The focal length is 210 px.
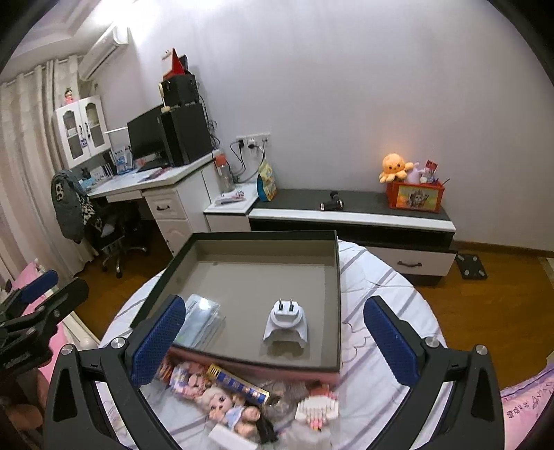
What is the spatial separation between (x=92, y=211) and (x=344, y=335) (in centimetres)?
194.0

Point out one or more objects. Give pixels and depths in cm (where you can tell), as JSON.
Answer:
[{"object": "white plug adapter", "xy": [285, 323], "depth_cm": 23.1}, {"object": "round table", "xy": [387, 290], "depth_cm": 29.2}, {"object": "big-eyed doll", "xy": [221, 403], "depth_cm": 17.4}, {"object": "gold-and-blue carton", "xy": [239, 383], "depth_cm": 18.3}, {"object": "shallow grey-lined box", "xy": [332, 277]}, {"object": "clear plastic packet", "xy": [204, 318]}]

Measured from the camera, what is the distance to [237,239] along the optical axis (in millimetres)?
397

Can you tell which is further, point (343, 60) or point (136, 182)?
point (136, 182)

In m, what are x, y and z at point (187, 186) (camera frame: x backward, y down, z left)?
(-1.122, -0.291, 0.486)

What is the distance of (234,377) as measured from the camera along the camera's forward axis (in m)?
0.190

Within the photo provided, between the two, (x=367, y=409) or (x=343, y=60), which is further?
(x=343, y=60)

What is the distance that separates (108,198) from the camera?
1286mm

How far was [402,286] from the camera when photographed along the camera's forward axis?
292 mm

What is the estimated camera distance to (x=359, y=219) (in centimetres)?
100.6

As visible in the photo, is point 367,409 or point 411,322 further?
point 411,322

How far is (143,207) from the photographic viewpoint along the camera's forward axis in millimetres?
2094

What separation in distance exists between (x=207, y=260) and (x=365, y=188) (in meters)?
1.157

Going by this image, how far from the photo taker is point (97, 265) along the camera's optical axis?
1.723m

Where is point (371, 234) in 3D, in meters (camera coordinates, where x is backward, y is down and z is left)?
(-1.018, -0.018, -0.504)

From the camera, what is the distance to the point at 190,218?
117.5 cm

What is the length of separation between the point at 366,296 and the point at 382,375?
0.127 meters

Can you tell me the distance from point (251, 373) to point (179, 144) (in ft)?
4.118
